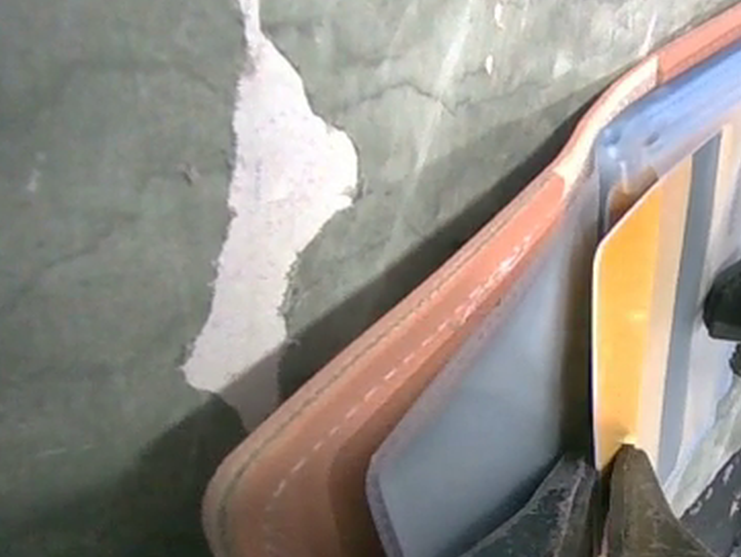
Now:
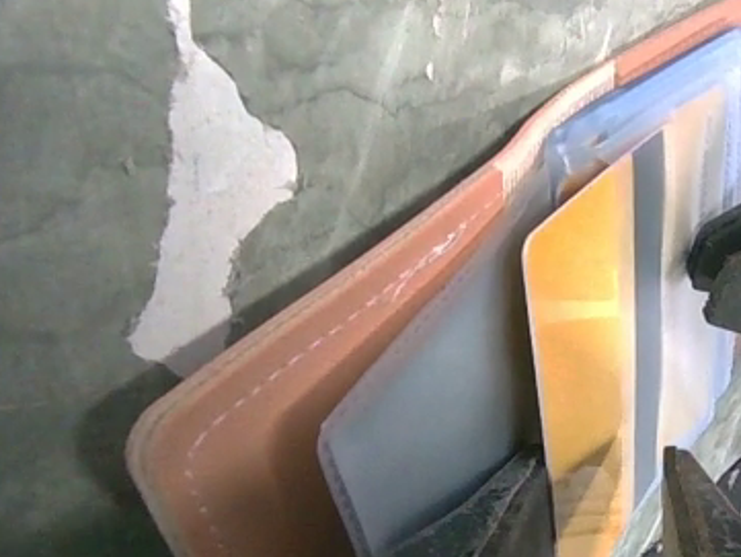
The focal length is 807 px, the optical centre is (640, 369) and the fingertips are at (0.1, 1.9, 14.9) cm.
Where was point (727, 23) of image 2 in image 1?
out of view
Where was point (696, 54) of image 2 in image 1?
[740, 54]
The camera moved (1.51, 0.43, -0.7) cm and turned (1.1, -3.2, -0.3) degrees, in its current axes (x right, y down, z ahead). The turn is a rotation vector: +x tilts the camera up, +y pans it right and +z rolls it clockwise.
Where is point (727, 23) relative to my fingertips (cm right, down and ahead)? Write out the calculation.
In image 1: out of view, so can't triangulate
Depth by eye ≈ 16.9 cm
Right of the camera = (x - centre x) × depth / focal length = (727 - 640) × 16.9 / 807 = 1.8 cm
Down from the camera = (y - centre y) × depth / focal length = (23 - 369) × 16.9 / 807 = -7.2 cm
Offset = (right, down, depth) - fingertips = (1.8, -7.2, 16.9) - (0.1, 1.9, 14.9) = (1.7, -9.1, 2.0) cm
Between the fingers? no
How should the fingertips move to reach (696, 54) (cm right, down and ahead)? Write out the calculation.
In image 1: (740, 54)
Lens distortion: small
With the camera's turn undone = (740, 54) rotated by (-1.1, 3.2, 0.3) degrees = (787, 70)
Disparity in x = 787 - 696 = 91 px
Pixels from centre = 787 - 640 = 147 px
Depth = (focal length × move right - pixels from centre × move ahead) / disparity = (807 × 1.51 - 147 × (-0.7)) / 91 = (1218.57 - (-102.9)) / 91 = 1321.47 / 91 = 14.5 cm
Right of the camera = (x - centre x) × depth / focal length = (696 - 640) × 14.5 / 807 = 1.0 cm
Down from the camera = (y - centre y) × depth / focal length = (54 - 369) × 14.5 / 807 = -5.7 cm
Offset = (right, down, depth) - fingertips = (1.0, -5.7, 14.5) - (0.1, 1.9, 14.9) = (0.9, -7.6, -0.4) cm
Between the fingers? no
